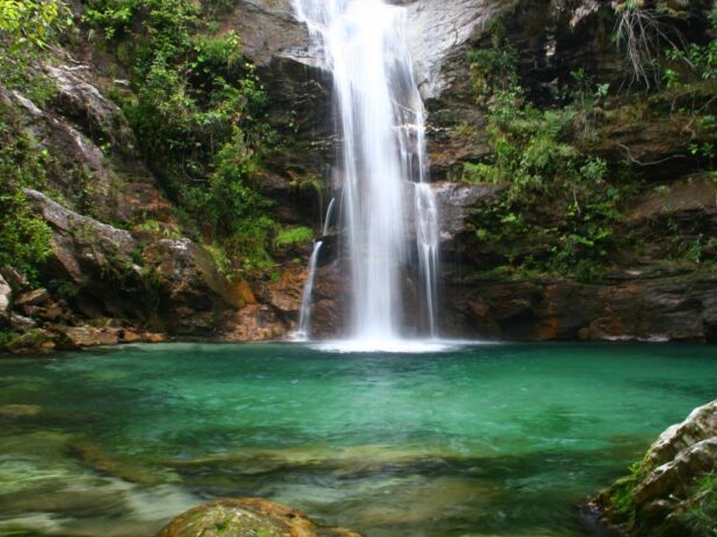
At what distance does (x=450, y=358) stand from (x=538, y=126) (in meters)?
8.21

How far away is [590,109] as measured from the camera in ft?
49.7

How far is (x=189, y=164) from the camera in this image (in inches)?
633

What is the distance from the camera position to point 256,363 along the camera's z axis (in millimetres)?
9379

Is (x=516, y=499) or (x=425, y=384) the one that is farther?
(x=425, y=384)

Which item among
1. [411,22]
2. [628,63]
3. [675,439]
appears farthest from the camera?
[411,22]

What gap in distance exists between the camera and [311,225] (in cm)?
1605

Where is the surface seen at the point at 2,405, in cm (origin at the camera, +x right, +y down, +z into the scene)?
(-346, 134, 573)

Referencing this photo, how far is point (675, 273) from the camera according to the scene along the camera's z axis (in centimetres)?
1241

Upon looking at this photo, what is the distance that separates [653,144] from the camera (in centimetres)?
1386

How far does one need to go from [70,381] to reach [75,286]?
4.77m

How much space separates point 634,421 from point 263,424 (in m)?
3.58

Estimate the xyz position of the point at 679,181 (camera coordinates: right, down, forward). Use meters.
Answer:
(7.80, -2.12, 13.67)

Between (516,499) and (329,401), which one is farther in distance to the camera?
(329,401)

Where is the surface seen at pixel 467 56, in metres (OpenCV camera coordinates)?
(3.35, -6.51, 17.52)

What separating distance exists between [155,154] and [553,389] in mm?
12772

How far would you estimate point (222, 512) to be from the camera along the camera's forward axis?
2.66m

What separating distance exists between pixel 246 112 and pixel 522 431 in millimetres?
13830

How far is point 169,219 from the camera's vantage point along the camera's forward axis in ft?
48.8

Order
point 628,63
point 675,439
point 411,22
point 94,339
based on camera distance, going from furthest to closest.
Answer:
1. point 411,22
2. point 628,63
3. point 94,339
4. point 675,439

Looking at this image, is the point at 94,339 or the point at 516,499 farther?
the point at 94,339

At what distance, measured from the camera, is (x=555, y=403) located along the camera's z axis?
21.0 ft

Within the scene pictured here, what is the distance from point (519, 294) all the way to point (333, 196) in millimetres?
5699
